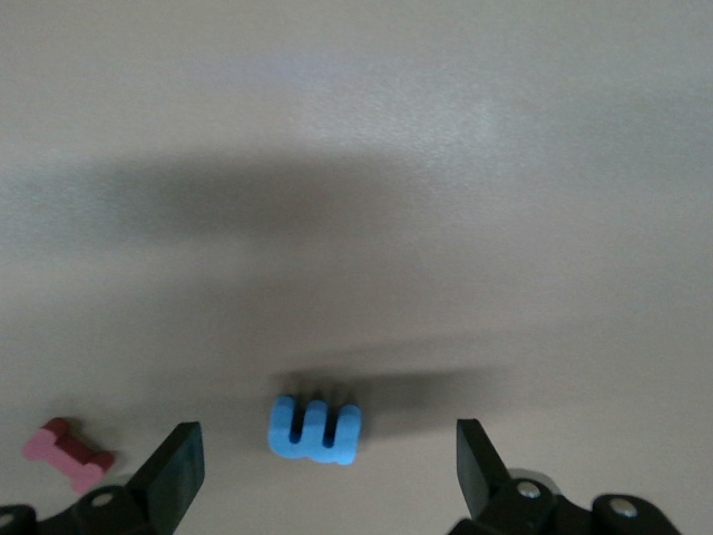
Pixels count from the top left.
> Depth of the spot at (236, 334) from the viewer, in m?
0.175 m
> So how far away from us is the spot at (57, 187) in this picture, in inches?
6.3 in
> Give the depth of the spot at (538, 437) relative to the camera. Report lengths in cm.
18.9 cm
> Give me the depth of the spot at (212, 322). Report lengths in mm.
173 mm
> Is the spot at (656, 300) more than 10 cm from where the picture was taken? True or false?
true
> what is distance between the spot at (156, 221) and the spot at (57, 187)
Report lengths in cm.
3.8 cm
